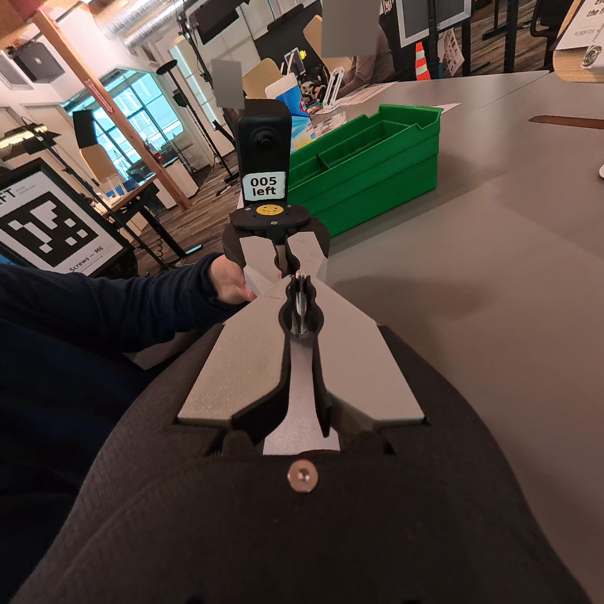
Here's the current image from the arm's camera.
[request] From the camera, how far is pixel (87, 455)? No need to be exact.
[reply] ~1ft
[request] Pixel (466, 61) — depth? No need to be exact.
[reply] ~11ft
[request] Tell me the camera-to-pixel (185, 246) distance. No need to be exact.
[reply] ~11ft
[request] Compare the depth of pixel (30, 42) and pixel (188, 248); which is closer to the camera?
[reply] Pixel (188, 248)
